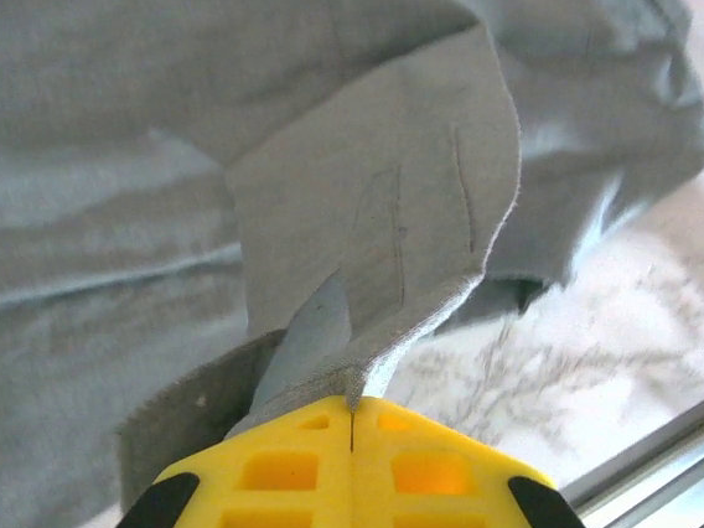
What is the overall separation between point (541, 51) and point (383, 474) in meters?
0.38

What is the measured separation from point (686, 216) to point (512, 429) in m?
0.22

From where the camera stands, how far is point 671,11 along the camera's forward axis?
41.0 centimetres

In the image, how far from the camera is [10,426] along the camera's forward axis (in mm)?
218

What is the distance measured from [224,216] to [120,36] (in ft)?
0.43

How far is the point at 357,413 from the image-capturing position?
83mm

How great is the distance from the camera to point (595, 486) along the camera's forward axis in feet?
0.91

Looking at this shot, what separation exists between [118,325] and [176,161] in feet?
0.32

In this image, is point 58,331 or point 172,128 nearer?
point 58,331

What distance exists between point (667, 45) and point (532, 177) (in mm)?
204

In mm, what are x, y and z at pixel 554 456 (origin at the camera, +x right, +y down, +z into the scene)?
(117, 111, 277)

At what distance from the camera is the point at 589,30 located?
37.3 cm

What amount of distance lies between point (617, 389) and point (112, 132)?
1.115 feet

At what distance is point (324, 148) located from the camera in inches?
11.17

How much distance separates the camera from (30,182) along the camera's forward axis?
0.26m

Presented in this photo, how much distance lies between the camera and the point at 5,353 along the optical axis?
0.745ft

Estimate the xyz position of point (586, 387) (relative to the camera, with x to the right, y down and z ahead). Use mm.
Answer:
(145, 76, 296)

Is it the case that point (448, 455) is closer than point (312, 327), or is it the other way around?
point (448, 455)

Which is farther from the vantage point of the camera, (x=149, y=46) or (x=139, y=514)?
(x=149, y=46)

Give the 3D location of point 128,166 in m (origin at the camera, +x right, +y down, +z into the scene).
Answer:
(-0.126, -0.055, 0.272)

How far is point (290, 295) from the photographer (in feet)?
0.79

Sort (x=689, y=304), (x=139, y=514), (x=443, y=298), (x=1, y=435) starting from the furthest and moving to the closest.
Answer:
(x=689, y=304), (x=1, y=435), (x=443, y=298), (x=139, y=514)

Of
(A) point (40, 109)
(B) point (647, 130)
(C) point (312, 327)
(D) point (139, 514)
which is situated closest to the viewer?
(D) point (139, 514)
